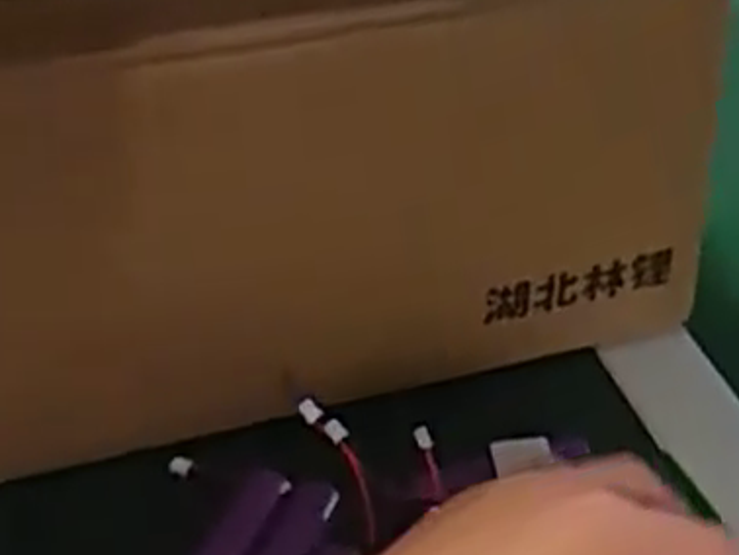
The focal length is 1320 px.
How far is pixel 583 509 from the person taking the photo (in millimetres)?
312

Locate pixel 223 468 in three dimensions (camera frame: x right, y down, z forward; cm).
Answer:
(-5.1, 6.8, 47.4)

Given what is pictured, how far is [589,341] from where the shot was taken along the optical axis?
52.2 cm

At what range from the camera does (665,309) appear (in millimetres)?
525

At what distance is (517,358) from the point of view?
51.5 cm

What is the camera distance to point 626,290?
515mm

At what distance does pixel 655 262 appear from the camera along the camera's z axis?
0.514m

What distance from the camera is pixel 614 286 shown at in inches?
20.15

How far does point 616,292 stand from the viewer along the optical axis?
1.683 feet

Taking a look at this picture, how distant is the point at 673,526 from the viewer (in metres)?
0.317
